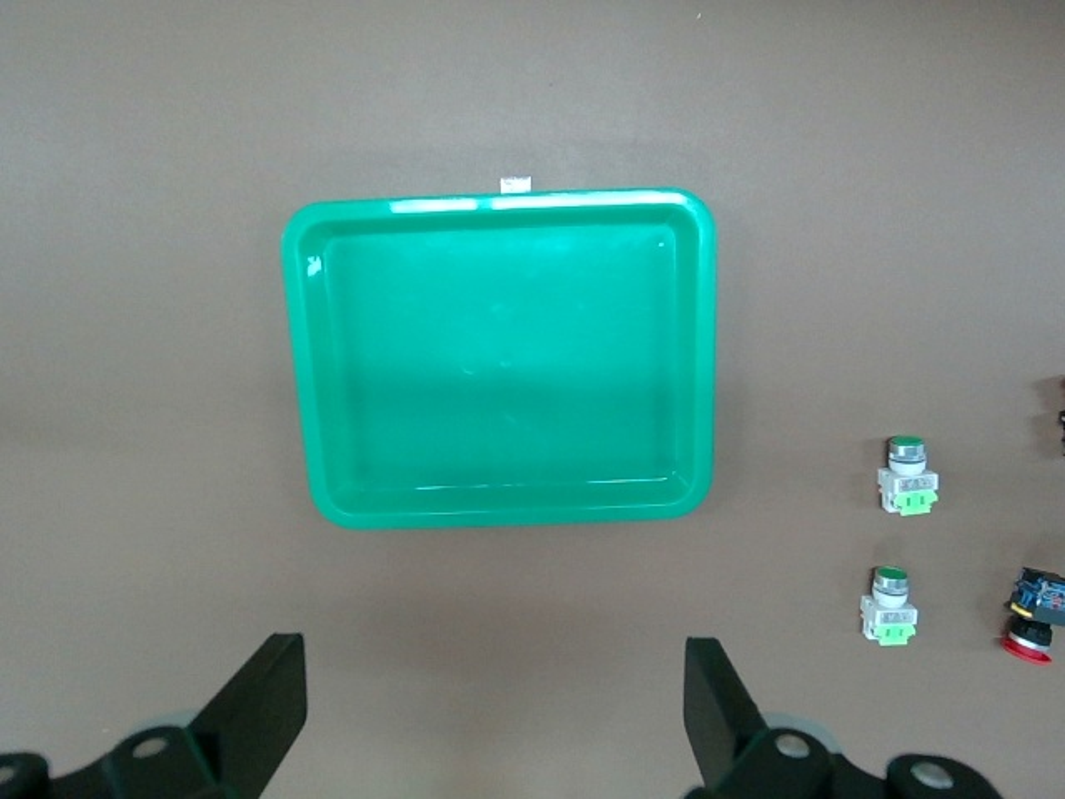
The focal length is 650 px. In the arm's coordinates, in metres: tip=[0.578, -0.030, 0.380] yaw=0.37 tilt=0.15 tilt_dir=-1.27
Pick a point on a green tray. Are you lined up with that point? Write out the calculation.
Green tray: at (505, 350)
Spot straight below the gripper: (529, 370)
Gap right in the image ≈ -0.020 m
Gap up in the image ≈ 0.017 m
Image right, in the arm's axes = (cos(yaw), sin(yaw)) = (cos(0.37), sin(0.37)) = (0.932, 0.362)
Image up, in the arm's axes = (-sin(yaw), cos(yaw)) = (-0.362, 0.932)
Move = gap right × image right + gap up × image up = -0.020 × (0.932, 0.362) + 0.017 × (-0.362, 0.932) = (-0.025, 0.009) m
Goal = tip + move = (0.578, -0.030) + (-0.025, 0.009) = (0.553, -0.021) m
Distance to move = √((-0.025)² + 0.009²) = 0.027 m
Lined up (within 0.02 m)? 0.027 ≥ 0.02, so no
